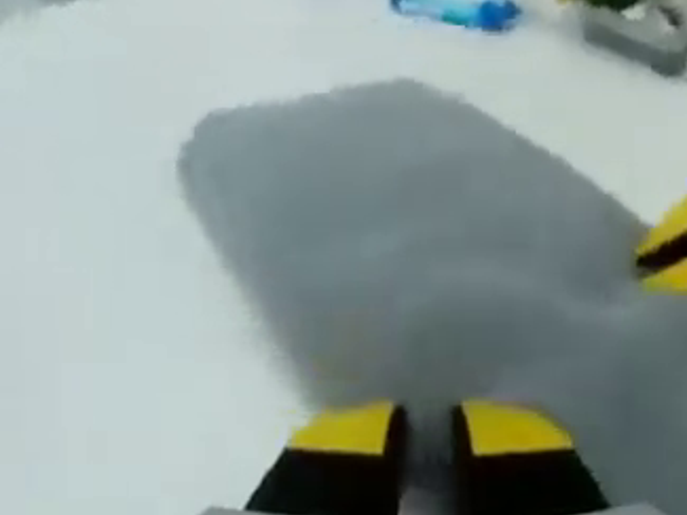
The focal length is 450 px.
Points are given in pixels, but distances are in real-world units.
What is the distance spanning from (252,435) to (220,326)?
47 millimetres

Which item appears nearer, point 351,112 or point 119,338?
point 119,338

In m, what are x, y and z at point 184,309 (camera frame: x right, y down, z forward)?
(-0.063, 0.021, 0.169)

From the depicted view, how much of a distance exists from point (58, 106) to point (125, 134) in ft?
0.346

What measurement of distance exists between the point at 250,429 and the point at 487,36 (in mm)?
543

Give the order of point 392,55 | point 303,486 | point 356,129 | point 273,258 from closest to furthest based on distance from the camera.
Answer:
point 303,486
point 273,258
point 356,129
point 392,55

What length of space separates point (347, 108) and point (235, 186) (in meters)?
0.109

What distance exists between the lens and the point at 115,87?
0.327 meters

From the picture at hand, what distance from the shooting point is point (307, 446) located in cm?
9.1

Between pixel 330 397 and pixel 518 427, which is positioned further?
pixel 330 397

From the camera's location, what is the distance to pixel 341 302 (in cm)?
16.5

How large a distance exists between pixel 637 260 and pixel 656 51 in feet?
1.591

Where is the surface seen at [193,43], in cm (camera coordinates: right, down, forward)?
(-16.5, -21.8, 41.5)

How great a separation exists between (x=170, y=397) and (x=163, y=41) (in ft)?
1.384

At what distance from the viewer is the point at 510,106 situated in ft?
1.084

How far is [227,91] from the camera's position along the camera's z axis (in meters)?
0.319

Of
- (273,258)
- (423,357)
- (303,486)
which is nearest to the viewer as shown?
(303,486)

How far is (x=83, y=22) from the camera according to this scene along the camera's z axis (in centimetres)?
52.2

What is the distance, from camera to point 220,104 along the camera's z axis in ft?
0.985

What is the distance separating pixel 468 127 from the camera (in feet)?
0.919

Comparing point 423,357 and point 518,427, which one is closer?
point 518,427

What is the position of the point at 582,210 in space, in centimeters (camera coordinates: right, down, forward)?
(12.3, -2.4, 20.8)

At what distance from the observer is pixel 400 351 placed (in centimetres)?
14.6
